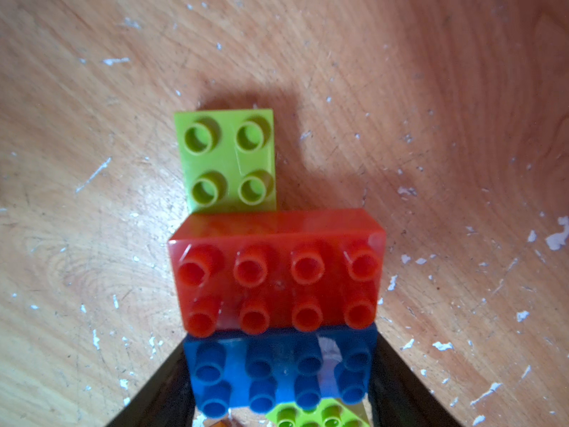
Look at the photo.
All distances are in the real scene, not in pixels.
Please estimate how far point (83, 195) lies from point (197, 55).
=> ~7.3 cm
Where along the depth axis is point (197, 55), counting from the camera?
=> ~8.6 cm
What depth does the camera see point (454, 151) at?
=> ~10.2 cm
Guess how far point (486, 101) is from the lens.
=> ~9.6 cm
